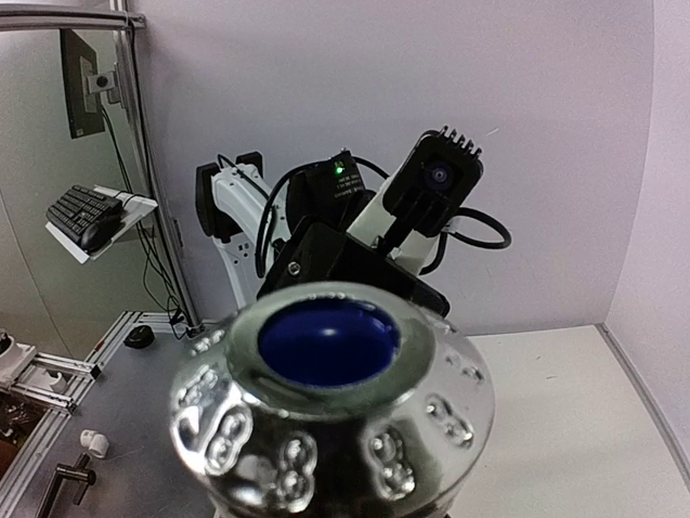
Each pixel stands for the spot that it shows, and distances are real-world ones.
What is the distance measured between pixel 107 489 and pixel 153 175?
62.8cm

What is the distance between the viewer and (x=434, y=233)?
19.2 cm

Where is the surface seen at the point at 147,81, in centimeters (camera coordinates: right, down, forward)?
(-39.6, -35.8, 62.3)

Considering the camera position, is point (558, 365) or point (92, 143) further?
point (92, 143)

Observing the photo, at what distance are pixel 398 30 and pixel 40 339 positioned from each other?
7.272 ft

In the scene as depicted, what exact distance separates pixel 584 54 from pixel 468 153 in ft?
2.143

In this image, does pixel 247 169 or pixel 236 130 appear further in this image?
pixel 236 130

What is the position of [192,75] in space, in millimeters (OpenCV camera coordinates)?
(-292, -355, 619)

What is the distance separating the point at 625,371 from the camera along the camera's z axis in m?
0.640

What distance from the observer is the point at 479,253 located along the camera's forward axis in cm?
75.7

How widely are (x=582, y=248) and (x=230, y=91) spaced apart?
0.814 m

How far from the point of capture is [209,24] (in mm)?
573

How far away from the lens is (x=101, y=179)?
1.129 meters

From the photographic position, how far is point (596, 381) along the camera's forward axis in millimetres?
632

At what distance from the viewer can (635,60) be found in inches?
20.88

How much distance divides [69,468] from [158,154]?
0.654m

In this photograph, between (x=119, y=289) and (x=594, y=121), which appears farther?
(x=119, y=289)

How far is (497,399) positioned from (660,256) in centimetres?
46.3

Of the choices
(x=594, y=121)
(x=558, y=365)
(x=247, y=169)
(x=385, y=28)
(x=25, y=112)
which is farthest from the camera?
(x=25, y=112)

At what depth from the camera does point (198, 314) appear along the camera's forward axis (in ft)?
2.924

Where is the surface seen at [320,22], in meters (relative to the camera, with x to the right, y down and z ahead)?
(-0.042, -0.418, 0.569)

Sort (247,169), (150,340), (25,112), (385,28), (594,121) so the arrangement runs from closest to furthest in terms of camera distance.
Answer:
(247,169) → (385,28) → (594,121) → (150,340) → (25,112)

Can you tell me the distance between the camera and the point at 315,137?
2.195 feet
